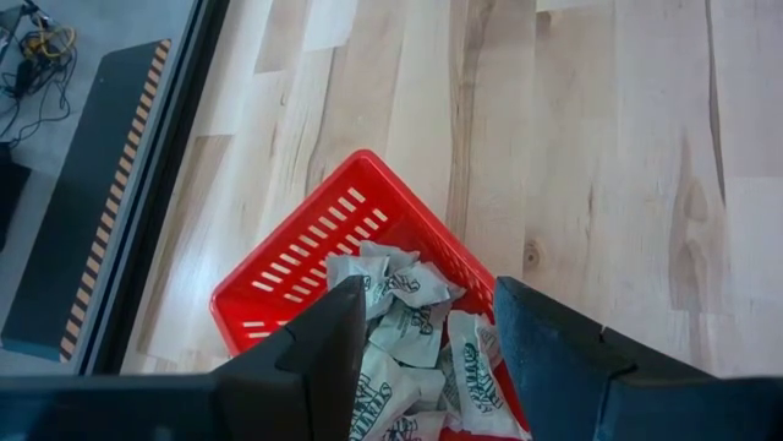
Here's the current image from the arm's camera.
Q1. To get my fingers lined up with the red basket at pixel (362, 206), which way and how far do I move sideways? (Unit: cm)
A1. Left 2.8 cm.

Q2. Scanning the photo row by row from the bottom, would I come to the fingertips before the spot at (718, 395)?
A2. No.

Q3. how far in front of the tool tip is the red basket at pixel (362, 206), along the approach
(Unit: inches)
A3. 4.2 in.

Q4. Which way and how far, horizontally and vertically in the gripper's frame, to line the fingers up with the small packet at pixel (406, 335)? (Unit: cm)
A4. Left 0.5 cm, then down 5.4 cm.

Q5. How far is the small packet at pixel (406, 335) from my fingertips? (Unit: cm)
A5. 7.9 cm.

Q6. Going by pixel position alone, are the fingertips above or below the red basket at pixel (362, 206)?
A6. Below.

